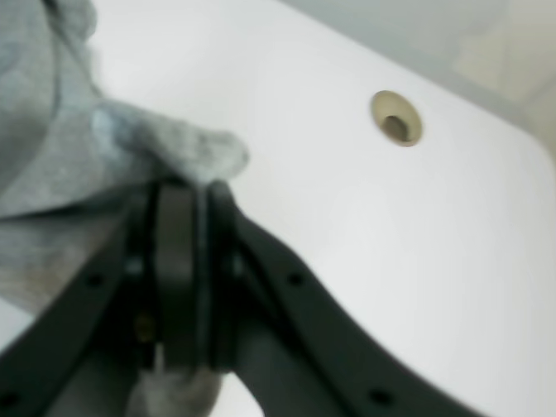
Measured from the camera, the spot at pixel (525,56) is 55 cm away.
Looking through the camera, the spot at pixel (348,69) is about 50 cm away.
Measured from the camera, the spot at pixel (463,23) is 53 cm away.
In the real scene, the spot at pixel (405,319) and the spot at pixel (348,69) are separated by 26 cm, point to point.
